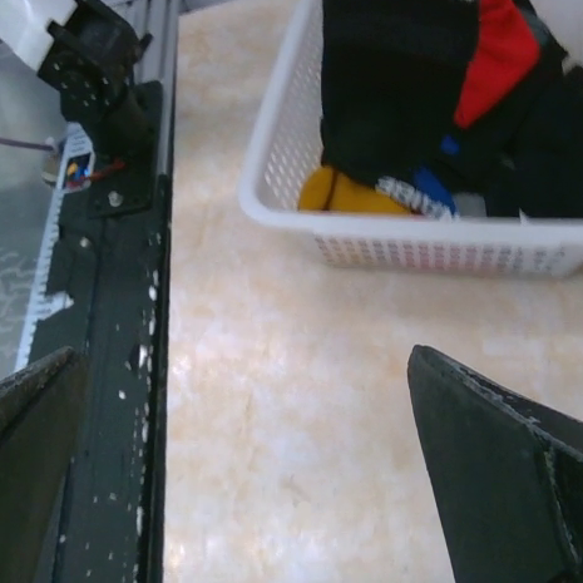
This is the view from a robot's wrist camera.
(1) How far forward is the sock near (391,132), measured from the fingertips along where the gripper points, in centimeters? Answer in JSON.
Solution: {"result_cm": 27.7}
